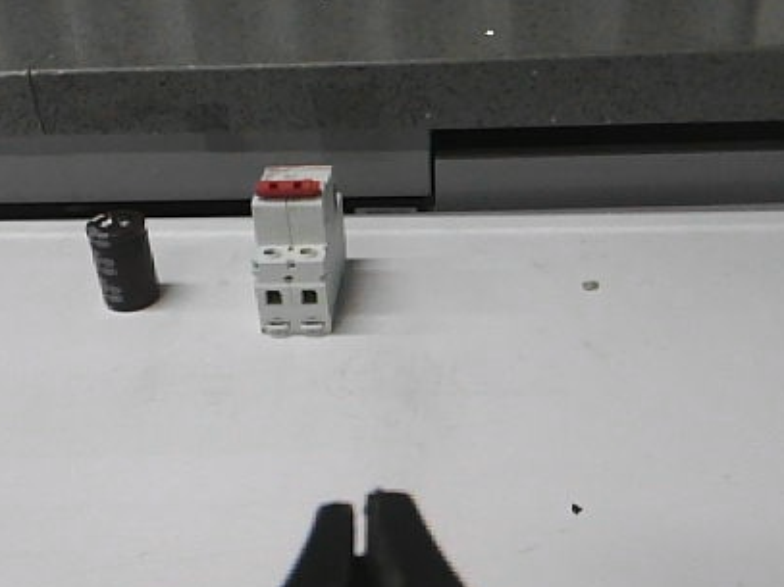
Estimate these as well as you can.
I need the width of the small dark cylinder. Answer: 0.028 m wide.
